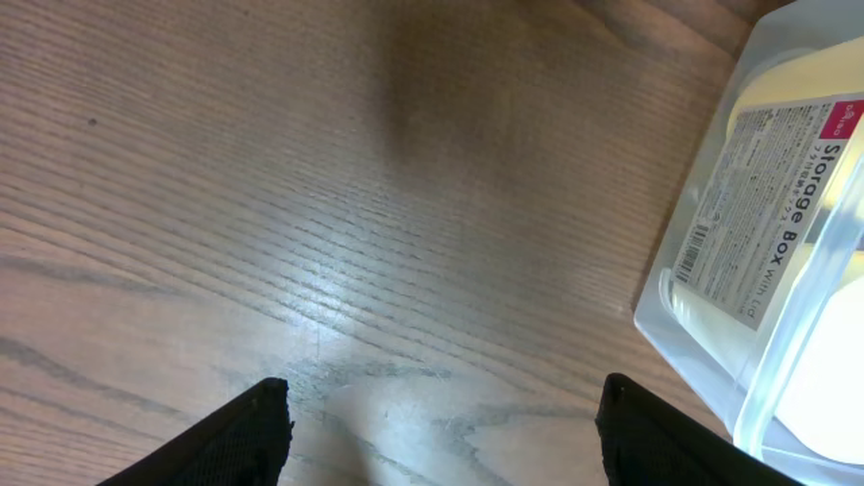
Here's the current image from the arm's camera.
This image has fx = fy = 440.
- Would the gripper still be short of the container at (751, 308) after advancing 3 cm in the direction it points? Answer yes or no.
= yes
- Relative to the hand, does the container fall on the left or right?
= right
